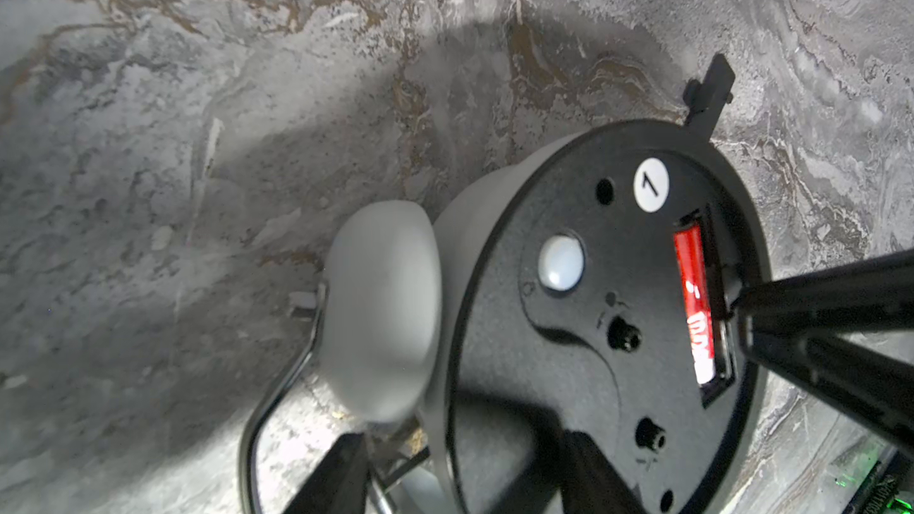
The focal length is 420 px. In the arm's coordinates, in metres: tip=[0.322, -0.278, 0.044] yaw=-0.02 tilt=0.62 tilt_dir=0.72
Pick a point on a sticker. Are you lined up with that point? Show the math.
Sticker: at (652, 171)
Going straight down, the gripper lands at: (464, 461)
Gap right in the image ≈ 0.048 m
Gap up in the image ≈ 0.061 m
Image right, in the arm's axes = (cos(yaw), sin(yaw)) = (cos(-0.02), sin(-0.02)) = (1.000, -0.020)
Image up, in the arm's axes = (-sin(yaw), cos(yaw)) = (0.020, 1.000)
Move = gap right × image right + gap up × image up = 0.048 × (1.000, -0.020) + 0.061 × (0.020, 1.000) = (0.049, 0.060) m
Target = tip + move = (0.322, -0.278) + (0.049, 0.060) = (0.371, -0.218) m
Length of the move = √(0.049² + 0.060²) = 0.077 m
Lined up (within 0.02 m)? 0.077 ≥ 0.02, so no
